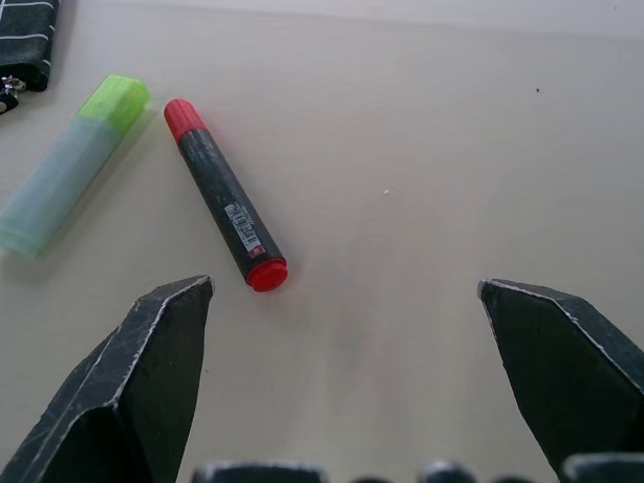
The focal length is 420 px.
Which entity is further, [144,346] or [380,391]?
[380,391]

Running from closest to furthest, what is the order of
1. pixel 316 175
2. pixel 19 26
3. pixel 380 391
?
pixel 380 391, pixel 316 175, pixel 19 26

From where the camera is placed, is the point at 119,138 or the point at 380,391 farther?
the point at 119,138

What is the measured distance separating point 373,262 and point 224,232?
0.063 m

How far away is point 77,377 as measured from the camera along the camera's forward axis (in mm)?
60

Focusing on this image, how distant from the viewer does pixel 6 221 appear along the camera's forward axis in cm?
18.4

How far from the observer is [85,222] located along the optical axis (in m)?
0.190

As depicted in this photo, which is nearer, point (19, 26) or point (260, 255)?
point (260, 255)

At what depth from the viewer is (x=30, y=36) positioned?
259 millimetres

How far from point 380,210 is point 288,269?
0.048 m

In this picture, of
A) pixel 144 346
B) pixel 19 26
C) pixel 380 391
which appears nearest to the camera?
pixel 144 346

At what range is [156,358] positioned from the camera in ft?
0.217

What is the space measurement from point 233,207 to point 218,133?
0.059 m

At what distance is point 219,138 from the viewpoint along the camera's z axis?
21.2 centimetres

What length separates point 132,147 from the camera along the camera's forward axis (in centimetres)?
21.2

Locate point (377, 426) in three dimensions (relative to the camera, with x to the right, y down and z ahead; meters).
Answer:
(0.018, 0.061, 0.135)

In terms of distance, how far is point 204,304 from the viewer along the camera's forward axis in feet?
0.308

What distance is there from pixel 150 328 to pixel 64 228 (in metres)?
0.153

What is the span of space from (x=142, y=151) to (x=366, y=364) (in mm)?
154

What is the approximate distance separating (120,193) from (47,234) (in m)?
0.036

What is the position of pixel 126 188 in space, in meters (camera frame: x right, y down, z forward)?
(-0.095, -0.026, 0.199)

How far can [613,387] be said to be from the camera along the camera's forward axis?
6.1 cm

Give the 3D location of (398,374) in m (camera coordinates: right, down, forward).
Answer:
(0.026, 0.046, 0.144)
